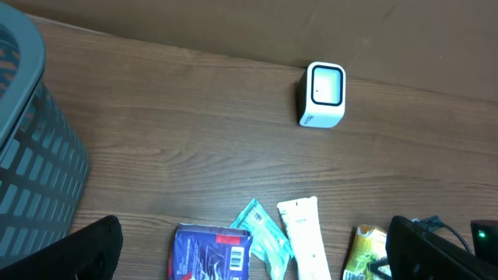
gripper-frame offset to the teal packet located at <270, 248> in centimeters? Roughly is fine. Don't use digits.

Three centimetres right, twenty-nine centimetres down, twenty-four centimetres forward.

gripper-frame offset to the purple packet located at <210, 256> in centimeters? Roughly is fine. Don't use digits.

Six centimetres left, twenty-five centimetres down, nineteen centimetres forward.

I want to know the distance between the gripper fingertips and the grey basket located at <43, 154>. (in centimeters) Roughly is fine. Don't use digits.

Twenty-nine centimetres.

